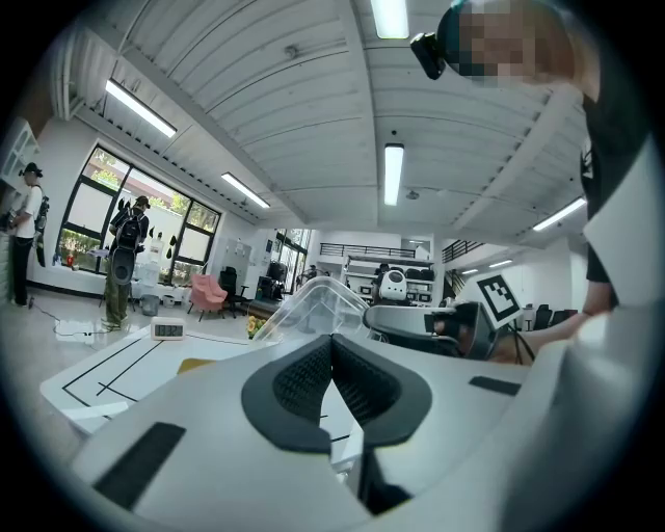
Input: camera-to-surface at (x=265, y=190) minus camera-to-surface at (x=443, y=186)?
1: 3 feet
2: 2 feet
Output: 1: 3 feet
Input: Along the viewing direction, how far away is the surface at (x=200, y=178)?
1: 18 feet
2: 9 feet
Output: 2: 9 feet
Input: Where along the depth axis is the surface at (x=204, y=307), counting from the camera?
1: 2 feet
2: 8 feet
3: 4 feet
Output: 2: 8 feet
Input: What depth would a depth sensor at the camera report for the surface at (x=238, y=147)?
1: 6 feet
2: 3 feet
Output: 1: 6 feet
